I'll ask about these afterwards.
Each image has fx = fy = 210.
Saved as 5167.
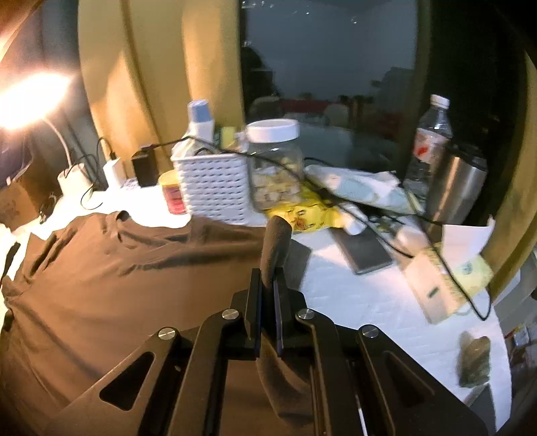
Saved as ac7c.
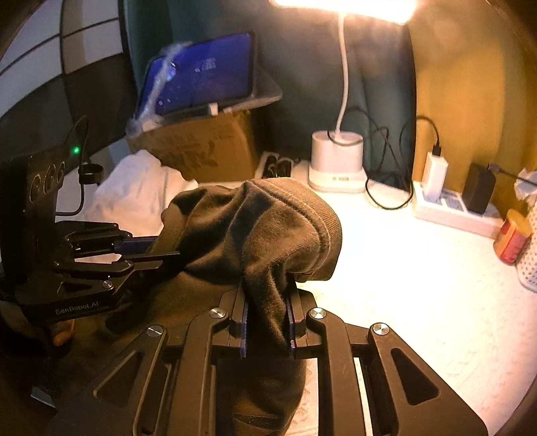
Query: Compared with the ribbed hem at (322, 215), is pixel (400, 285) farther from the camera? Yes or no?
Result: yes
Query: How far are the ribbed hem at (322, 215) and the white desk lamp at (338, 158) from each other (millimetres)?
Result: They're about 254 millimetres apart.
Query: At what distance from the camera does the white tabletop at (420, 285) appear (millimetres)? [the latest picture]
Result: It's about 164 millimetres away.
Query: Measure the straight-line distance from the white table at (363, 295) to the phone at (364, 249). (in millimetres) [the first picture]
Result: It's about 68 millimetres.
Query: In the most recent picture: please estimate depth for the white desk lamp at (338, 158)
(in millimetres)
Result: About 317 millimetres.
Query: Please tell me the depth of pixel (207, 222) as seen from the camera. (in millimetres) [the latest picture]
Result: I'd estimate 136 millimetres.
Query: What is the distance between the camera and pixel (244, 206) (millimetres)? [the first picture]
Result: Around 284 millimetres.
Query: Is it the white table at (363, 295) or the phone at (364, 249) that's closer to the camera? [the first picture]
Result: The closer one is the white table.
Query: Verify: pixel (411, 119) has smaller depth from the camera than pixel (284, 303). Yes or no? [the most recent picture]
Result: no
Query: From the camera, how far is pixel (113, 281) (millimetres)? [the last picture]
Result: Approximately 103 millimetres.
